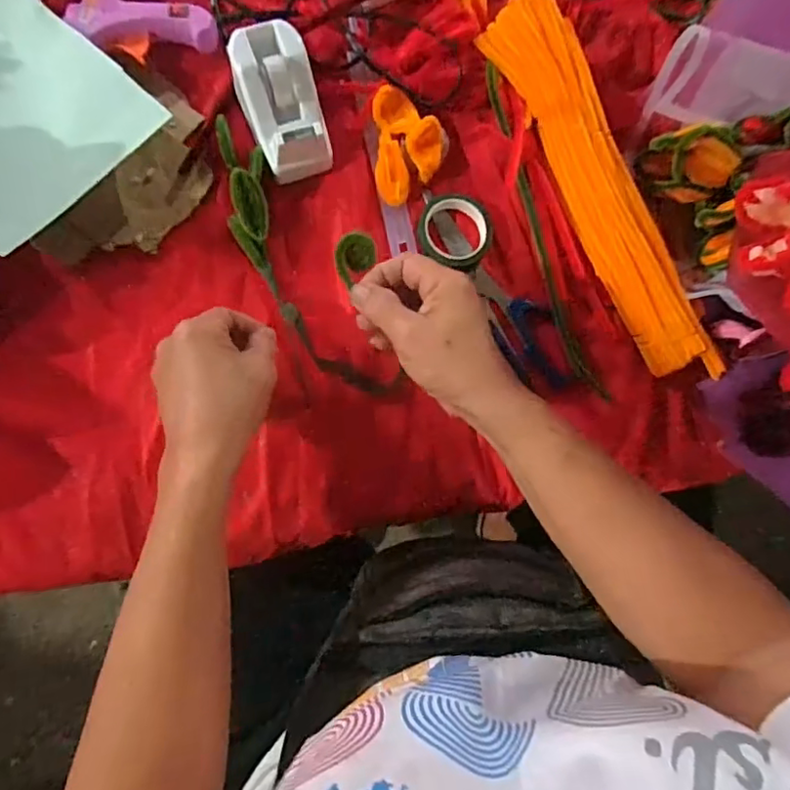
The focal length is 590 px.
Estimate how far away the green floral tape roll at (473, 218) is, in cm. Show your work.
Edge pixels: (456, 194), (456, 270)
Physical size: about 5.9 cm
Size in pixels = 270 - 194 = 76 px
Distance = focal length * physical size / size in pixels = 590 * 5.9 / 76 = 45.8 cm
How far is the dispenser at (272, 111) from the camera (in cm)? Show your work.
Edge pixels: (258, 23), (299, 181)
Physical size: about 12.1 cm
Size in pixels = sqrt((299 - 258)^2 + (181 - 23)^2) = 163 px
Distance = focal length * physical size / size in pixels = 590 * 12.1 / 163 = 43.8 cm
